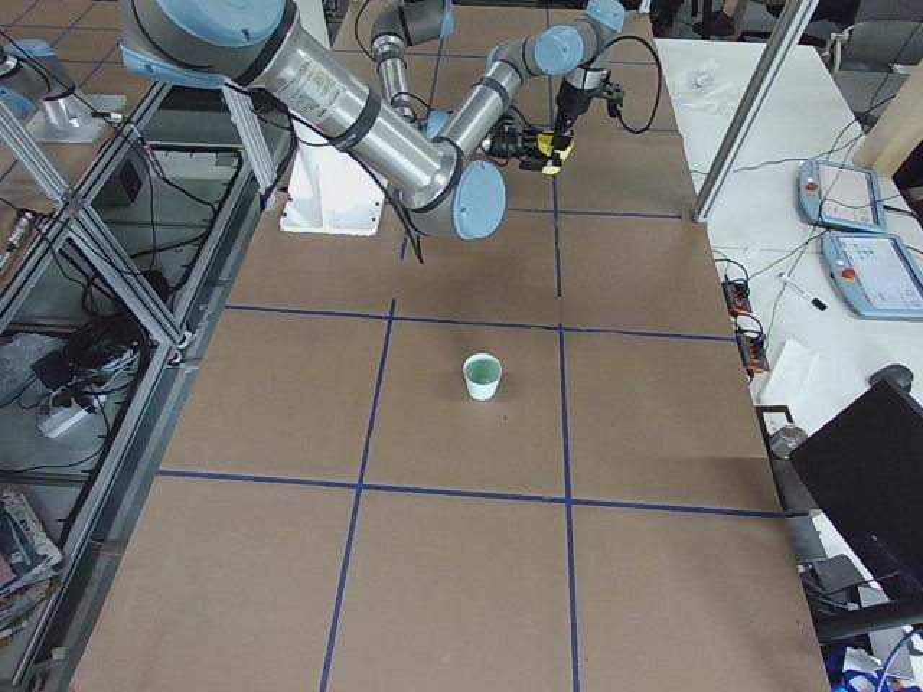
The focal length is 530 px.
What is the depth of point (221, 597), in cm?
91.0
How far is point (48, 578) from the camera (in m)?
1.553
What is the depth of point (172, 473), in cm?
103.2
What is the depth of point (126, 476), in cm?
187.8
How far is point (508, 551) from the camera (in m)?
0.954
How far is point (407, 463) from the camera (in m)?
1.047
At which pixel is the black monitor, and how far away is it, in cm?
(866, 463), 82.3 cm
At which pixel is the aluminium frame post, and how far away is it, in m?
(791, 23), 1.017 m
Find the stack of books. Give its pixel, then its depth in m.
(31, 558), 1.524 m
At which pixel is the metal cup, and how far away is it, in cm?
(786, 437), 109.6 cm
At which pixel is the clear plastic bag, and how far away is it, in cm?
(698, 85), 196.1 cm
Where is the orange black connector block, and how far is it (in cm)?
(750, 335), 129.5 cm
